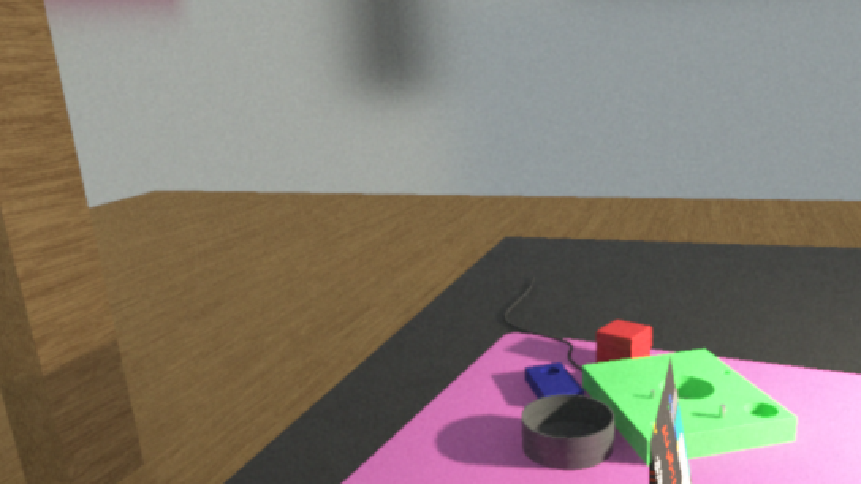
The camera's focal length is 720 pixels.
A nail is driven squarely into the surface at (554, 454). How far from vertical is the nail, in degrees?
90
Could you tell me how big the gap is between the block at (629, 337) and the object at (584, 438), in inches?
4.2
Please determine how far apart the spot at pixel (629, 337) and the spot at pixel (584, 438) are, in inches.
6.9
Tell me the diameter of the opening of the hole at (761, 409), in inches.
1.0
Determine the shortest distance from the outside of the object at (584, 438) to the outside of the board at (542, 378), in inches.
1.0
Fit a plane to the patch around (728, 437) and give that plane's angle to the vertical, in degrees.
1
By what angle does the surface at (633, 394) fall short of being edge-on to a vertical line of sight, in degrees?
90
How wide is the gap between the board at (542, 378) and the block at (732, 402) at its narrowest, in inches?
0.4
